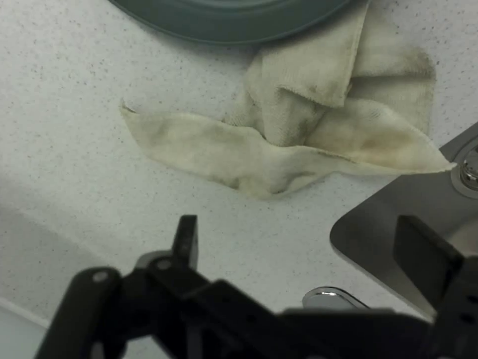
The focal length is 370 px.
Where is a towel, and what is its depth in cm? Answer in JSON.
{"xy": [329, 115], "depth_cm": 29.0}
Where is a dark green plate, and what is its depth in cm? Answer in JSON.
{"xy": [214, 21], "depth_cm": 26.0}
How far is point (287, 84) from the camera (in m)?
0.252
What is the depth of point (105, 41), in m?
0.299
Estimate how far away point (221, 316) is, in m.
0.085
